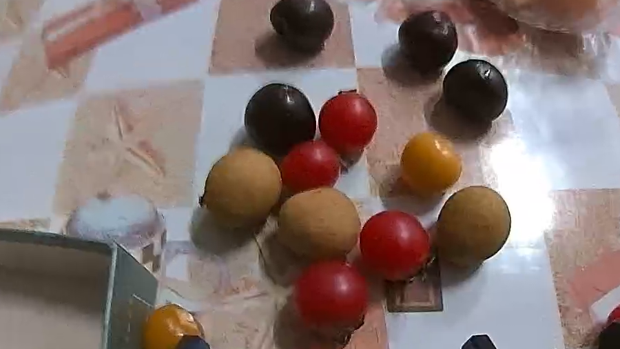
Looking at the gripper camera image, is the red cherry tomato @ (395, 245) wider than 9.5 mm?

Yes.

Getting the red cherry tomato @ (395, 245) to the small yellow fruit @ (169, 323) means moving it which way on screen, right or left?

left

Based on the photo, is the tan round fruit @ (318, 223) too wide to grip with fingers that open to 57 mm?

No.

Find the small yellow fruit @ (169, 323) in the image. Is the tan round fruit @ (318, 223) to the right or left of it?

right

